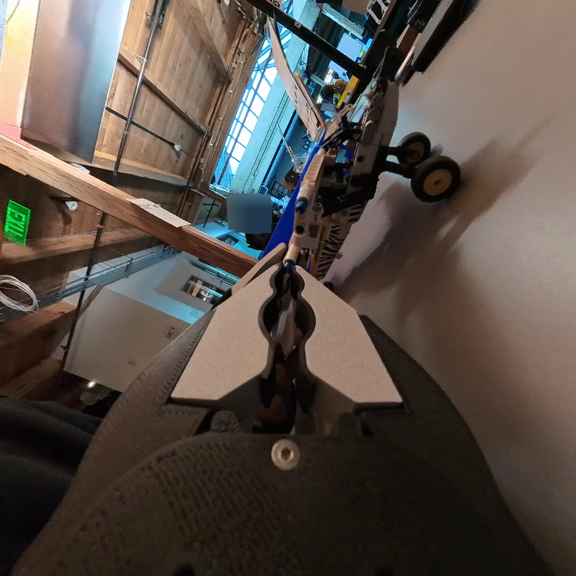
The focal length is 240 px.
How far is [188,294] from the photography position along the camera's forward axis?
481.4 cm

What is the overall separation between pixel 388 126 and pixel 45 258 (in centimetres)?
456.7

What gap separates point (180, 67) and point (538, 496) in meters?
5.726

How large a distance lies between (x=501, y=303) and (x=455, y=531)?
10.1 centimetres

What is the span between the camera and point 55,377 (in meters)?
4.443

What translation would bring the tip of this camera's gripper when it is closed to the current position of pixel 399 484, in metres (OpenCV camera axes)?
(0.021, 0.052, -0.107)

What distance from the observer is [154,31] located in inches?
107.05

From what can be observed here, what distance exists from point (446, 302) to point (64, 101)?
2.822 m

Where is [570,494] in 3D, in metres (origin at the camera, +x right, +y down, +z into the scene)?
(0.078, 0.057, 0.066)

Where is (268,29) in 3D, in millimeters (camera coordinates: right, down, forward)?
(-388, -5103, 4771)

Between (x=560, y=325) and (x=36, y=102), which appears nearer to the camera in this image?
(x=560, y=325)

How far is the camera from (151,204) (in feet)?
6.584

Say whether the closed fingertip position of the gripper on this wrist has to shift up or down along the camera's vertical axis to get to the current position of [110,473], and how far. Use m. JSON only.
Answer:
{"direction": "down", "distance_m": 0.053}

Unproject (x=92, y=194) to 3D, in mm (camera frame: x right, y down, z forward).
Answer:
(-1463, -698, 1811)

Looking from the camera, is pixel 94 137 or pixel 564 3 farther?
pixel 94 137

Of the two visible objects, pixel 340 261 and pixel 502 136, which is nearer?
pixel 502 136

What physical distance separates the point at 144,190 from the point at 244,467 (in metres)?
5.743

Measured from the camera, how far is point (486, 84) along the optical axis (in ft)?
0.665

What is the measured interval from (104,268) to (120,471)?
525.8 centimetres

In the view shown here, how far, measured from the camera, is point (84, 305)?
4.025 metres

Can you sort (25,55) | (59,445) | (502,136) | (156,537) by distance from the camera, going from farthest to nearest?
(25,55) → (59,445) → (502,136) → (156,537)

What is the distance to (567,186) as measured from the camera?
104mm

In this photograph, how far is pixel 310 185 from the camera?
16.3cm

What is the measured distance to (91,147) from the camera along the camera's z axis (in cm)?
190.5

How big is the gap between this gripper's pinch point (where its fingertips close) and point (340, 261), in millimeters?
214

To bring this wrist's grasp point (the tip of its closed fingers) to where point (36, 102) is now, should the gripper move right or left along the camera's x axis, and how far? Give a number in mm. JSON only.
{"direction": "left", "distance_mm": 1888}

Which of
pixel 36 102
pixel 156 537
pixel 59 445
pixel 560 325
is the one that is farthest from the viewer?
pixel 36 102
